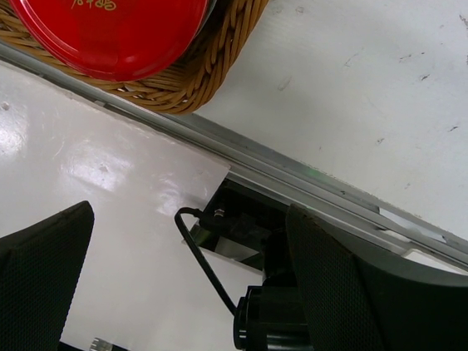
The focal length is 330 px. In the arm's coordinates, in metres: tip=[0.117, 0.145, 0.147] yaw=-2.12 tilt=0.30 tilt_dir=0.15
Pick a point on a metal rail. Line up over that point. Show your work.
Metal rail: at (310, 177)
Spot straight below the gripper: (230, 89)
Error right in the image ≈ 0.080 m
Error up in the image ≈ -0.086 m
Image right, in the arm's axes = (cos(yaw), sin(yaw)) = (cos(-2.12), sin(-2.12)) = (-0.522, -0.853)
Image up, in the arm's axes = (-sin(yaw), cos(yaw)) = (0.853, -0.522)
Move = error right × image right + error up × image up = 0.080 × (-0.522, -0.853) + (-0.086) × (0.853, -0.522) = (-0.115, -0.023) m
Target = tip + move = (0.117, 0.145) + (-0.115, -0.023) = (0.002, 0.122) m
Length of the move = √((-0.115)² + (-0.023)²) = 0.117 m
Lined up before the move (within 0.02 m)? 0.117 ≥ 0.02, so no
